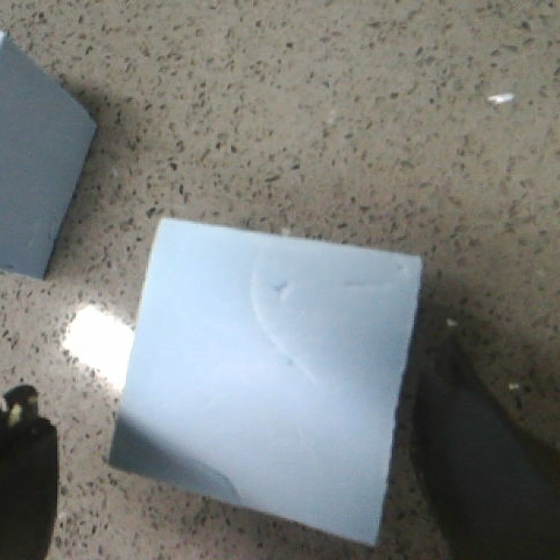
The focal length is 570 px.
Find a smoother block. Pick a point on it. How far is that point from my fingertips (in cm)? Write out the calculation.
Where the fingertips would meet: pixel (232, 424), depth ≈ 11.7 cm
Smoother block: pixel (270, 355), depth ≈ 12.2 cm
Ahead = object depth - fingertip depth = 12.2 - 11.7 = 0.5 cm
Right of the fingertips ≈ 0.8 cm
Down from the fingertips ≈ -1.3 cm
Straight-line distance = √(ahead² + right² + down²) = √(0.5² + 0.8² + (-1.3)²) = 1.6 cm
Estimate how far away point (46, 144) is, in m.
0.179
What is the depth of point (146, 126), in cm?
20.1
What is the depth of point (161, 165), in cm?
19.7
